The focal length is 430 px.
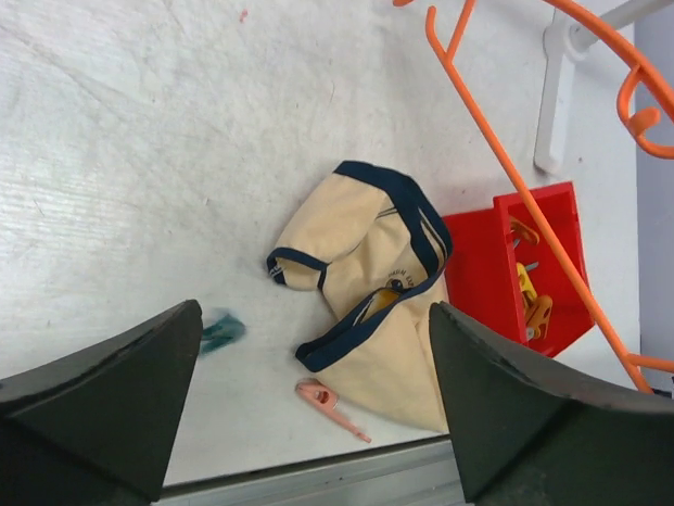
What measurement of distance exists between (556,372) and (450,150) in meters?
0.370

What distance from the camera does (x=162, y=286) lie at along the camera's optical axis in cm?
26.7

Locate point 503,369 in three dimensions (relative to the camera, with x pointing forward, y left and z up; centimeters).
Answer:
(8.7, -3.4, -2.4)

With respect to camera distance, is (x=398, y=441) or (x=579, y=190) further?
(x=579, y=190)

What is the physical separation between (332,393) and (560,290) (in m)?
0.253

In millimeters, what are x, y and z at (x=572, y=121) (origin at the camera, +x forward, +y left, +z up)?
(562, -309, 173)

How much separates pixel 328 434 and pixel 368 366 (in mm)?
71

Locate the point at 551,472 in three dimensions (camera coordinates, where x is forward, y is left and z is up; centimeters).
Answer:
(6.8, -3.5, -3.6)

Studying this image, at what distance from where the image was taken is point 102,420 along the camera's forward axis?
85 mm

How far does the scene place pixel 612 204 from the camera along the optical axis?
0.611 meters

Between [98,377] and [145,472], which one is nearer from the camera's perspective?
[98,377]

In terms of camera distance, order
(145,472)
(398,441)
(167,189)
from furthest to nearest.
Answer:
(398,441) → (167,189) → (145,472)

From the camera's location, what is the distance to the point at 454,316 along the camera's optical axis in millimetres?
125

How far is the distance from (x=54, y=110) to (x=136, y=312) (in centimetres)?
12.5

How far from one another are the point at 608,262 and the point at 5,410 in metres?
0.685

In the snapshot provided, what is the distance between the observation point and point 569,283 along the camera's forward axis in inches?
16.16

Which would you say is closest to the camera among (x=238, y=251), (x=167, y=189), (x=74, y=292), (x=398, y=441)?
(x=74, y=292)

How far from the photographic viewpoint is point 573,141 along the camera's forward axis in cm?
56.1

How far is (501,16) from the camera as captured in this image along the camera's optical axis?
489 millimetres

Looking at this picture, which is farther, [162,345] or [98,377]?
[162,345]

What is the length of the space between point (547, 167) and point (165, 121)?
41.6 centimetres

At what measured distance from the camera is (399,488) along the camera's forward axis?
0.363m

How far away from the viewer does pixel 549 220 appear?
414 millimetres
